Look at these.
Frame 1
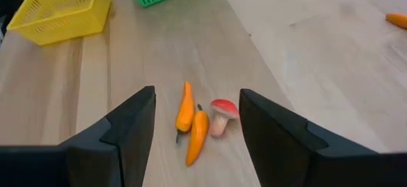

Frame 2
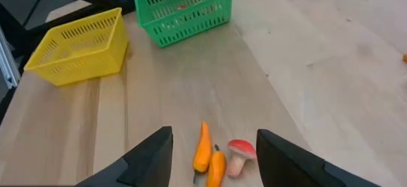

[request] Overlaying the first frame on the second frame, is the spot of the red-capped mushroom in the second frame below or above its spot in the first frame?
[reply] below
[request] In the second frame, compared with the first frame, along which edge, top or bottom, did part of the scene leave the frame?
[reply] bottom
